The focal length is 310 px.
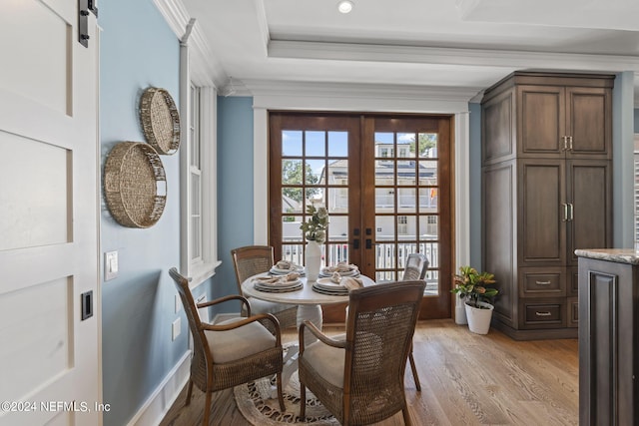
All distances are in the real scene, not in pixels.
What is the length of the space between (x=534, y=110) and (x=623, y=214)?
4.28ft

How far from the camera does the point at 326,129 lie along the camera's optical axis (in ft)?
11.0

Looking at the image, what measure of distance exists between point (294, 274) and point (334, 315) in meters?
1.48

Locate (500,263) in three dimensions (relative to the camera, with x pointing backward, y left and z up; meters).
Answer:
(-3.17, -1.84, -0.52)

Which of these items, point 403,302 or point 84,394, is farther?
point 403,302

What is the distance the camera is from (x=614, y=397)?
1.26 meters

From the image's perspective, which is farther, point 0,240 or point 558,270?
point 558,270

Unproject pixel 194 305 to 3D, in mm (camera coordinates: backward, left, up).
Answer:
(-1604, 646, -479)

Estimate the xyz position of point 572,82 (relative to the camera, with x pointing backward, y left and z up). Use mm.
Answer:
(-3010, -2449, 1265)

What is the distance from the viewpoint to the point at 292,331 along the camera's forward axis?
3.14 metres

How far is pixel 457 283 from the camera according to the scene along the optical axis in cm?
325

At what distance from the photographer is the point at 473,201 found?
3.44 meters

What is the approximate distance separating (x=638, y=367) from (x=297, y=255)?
2639 millimetres

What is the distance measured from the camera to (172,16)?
1.96 meters

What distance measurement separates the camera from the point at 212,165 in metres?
3.01

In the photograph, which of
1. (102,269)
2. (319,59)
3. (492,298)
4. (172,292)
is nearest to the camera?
(102,269)

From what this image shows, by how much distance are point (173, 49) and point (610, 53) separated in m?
3.83

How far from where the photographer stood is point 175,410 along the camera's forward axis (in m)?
1.95

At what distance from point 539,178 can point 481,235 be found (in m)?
0.82

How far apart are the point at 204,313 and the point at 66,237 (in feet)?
5.96

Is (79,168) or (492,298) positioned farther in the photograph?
(492,298)

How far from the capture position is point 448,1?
2.21m

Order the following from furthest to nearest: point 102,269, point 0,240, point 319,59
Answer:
point 319,59, point 102,269, point 0,240
